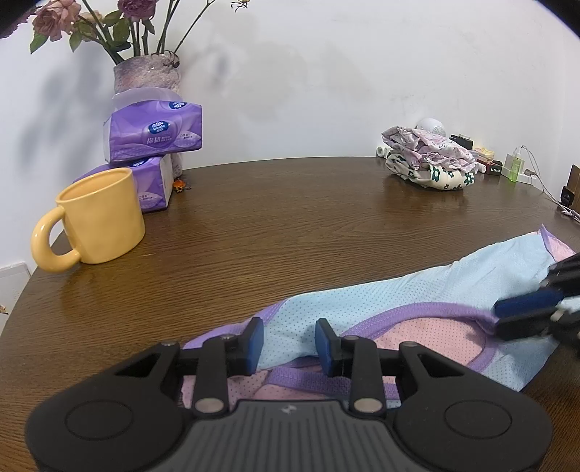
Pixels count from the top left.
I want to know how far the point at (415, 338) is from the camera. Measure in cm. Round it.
16
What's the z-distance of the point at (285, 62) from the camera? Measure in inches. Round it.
18
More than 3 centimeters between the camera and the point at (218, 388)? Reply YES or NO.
YES.
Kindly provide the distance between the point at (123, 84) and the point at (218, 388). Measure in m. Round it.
0.47
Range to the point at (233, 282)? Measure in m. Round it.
0.22
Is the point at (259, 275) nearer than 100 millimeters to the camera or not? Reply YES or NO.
NO.
